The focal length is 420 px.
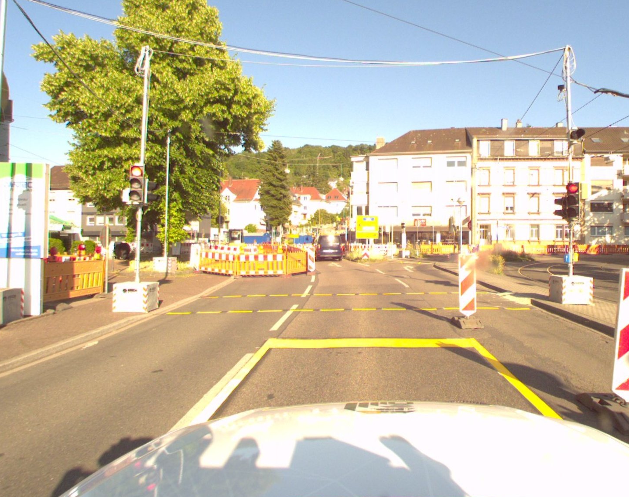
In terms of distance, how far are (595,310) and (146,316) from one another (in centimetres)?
932

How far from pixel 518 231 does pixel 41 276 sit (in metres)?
48.6

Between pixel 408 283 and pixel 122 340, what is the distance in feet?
32.2

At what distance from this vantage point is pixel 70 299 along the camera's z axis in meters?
12.1

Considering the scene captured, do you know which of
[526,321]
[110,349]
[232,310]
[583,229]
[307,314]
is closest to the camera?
[110,349]

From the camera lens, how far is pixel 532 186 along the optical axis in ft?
155

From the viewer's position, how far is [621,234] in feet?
149

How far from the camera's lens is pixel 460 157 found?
4914 centimetres

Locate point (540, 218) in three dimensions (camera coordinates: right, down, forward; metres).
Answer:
(26.85, -3.55, 46.84)

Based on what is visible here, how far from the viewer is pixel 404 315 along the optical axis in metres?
8.41

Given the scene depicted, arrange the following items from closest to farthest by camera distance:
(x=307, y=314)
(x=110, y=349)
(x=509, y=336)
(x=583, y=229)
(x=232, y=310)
(x=509, y=336) < (x=110, y=349) < (x=307, y=314) < (x=232, y=310) < (x=583, y=229)

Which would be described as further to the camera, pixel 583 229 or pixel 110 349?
pixel 583 229

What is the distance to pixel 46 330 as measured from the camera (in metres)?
7.88

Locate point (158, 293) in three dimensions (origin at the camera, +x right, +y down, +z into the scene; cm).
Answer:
(-361, 105, 1072)

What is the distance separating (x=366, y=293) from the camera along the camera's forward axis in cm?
1227

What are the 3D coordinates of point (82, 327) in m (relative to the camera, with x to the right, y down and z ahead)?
(-4.02, 1.37, 8.18)

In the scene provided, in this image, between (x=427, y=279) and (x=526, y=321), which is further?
(x=427, y=279)

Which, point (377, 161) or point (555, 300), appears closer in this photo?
point (555, 300)

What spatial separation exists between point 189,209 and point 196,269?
2.87m

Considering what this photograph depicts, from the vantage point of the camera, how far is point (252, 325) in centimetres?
798

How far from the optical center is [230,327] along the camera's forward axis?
26.0 feet

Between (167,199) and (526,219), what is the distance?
4170 cm

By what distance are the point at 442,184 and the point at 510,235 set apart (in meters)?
10.2
